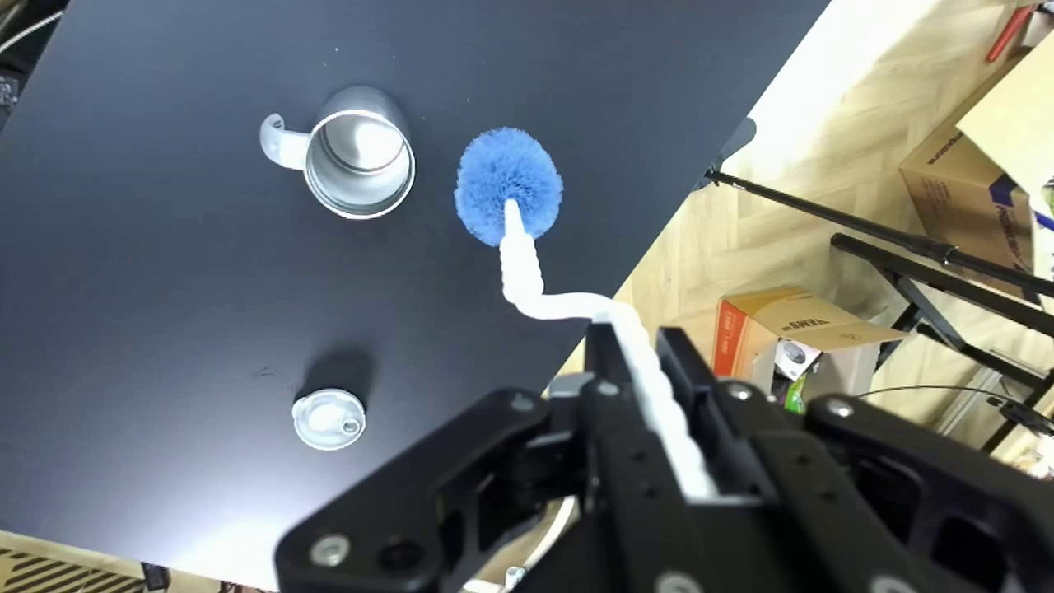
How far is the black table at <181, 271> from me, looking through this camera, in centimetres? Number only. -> 67.8
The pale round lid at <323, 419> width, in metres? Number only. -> 0.092
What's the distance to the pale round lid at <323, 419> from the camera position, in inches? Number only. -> 31.2
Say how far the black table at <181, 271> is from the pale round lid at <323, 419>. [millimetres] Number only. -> 251
